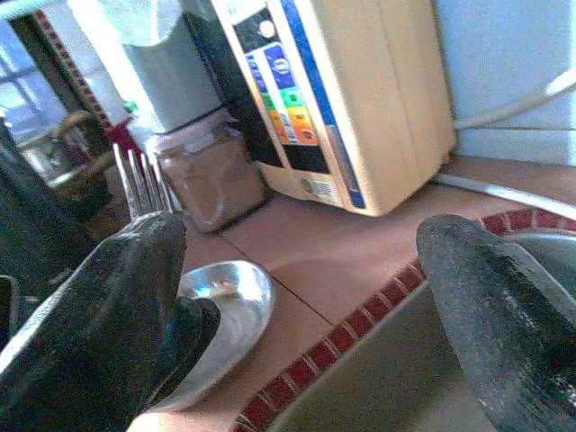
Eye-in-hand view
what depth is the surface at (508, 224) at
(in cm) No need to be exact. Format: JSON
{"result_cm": 31}
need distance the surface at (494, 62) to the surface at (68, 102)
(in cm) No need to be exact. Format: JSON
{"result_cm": 93}
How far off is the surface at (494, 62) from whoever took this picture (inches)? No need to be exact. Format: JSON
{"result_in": 13}
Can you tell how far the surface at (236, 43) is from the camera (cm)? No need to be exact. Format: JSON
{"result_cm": 37}
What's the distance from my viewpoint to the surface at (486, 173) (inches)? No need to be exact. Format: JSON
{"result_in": 15}
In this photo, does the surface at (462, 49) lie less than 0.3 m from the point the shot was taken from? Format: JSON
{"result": false}
